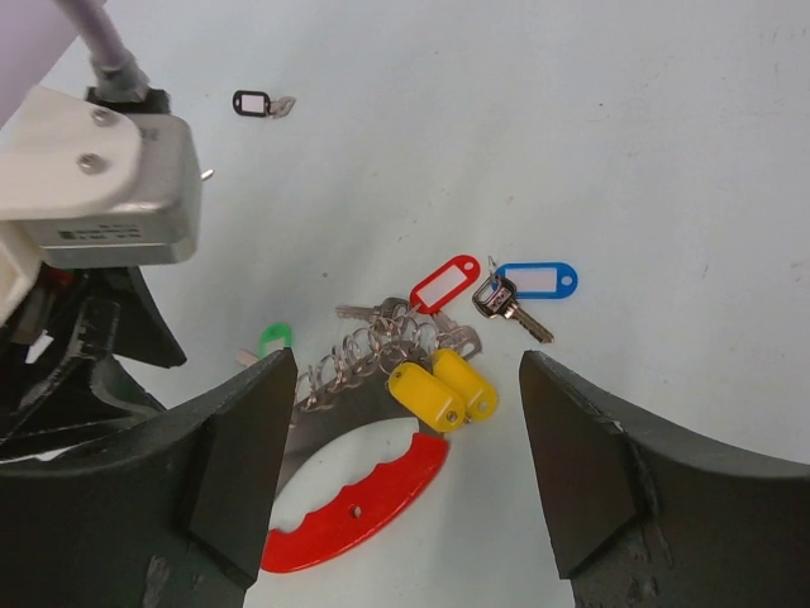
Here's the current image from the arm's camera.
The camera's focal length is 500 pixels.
The gap from the gripper tips to the blue-tagged key located at (538, 279) is around 159 millimetres.
Moving straight along its axis, the tool tip reaches the level of the silver key located at (501, 304) after 99 millimetres.
The horizontal offset in the image from the tool tip to the silver key located at (501, 304) is 53 millimetres to the right.
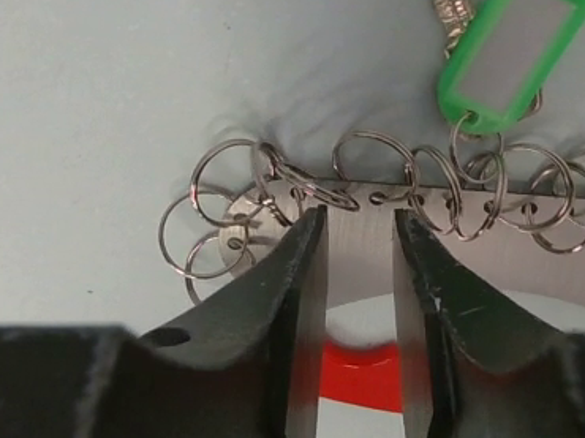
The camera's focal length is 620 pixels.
The gap from the gripper tips to the green tag is around 65 millimetres.
